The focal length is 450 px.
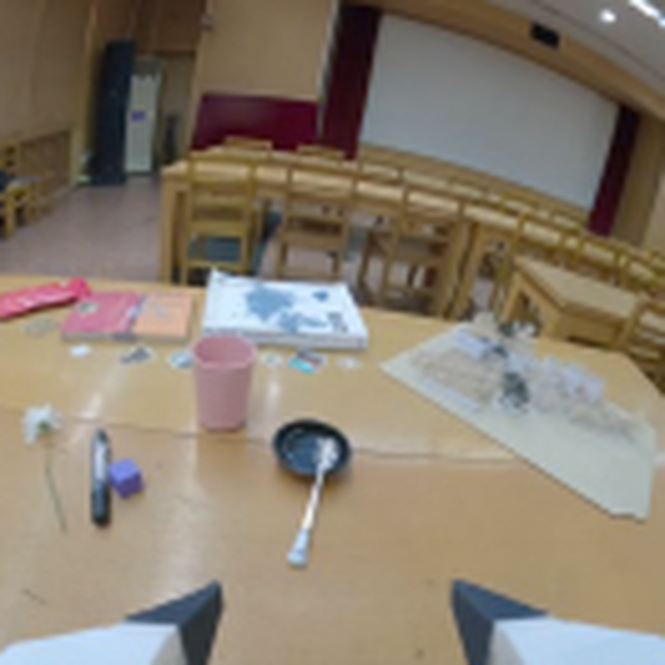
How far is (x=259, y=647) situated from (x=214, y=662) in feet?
0.138

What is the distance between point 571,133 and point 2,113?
811.6 centimetres

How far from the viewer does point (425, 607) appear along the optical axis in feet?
1.171

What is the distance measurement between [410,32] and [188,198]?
216.84 inches

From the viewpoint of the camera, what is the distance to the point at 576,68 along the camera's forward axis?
5130 mm

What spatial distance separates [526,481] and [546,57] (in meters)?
7.343

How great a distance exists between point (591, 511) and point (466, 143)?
7.038 m

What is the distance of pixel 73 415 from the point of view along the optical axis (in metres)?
0.497

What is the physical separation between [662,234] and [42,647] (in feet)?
28.757

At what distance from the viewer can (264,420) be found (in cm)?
56.4

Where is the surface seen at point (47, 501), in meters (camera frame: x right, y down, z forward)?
(-0.307, 0.172, 0.374)

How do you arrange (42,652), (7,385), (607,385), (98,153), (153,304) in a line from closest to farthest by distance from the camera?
(42,652), (7,385), (153,304), (607,385), (98,153)

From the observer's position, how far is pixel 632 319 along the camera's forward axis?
1.370m

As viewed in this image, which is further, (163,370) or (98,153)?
(98,153)

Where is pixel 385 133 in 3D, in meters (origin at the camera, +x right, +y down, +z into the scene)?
(0.824, -3.151, 6.396)

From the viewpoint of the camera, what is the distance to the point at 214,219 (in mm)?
2415

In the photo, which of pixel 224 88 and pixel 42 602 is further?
pixel 224 88

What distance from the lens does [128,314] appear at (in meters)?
0.719

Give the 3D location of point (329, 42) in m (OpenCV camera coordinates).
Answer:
(-0.022, -4.014, 5.070)

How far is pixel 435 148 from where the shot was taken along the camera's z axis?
21.345 feet

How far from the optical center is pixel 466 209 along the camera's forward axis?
2.565m

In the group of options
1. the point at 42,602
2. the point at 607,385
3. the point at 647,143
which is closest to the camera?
the point at 42,602

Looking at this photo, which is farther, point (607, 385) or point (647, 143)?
point (647, 143)
